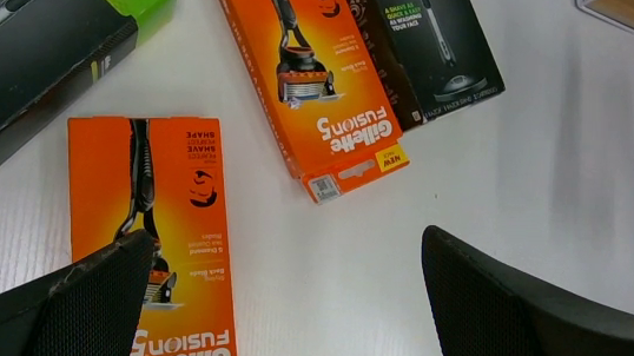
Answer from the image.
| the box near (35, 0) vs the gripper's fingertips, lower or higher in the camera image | higher |
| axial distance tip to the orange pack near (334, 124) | 0.18 metres |
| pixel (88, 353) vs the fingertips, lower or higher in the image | lower |
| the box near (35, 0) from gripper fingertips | 0.22 metres |
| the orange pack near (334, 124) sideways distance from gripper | right by 0.04 metres |
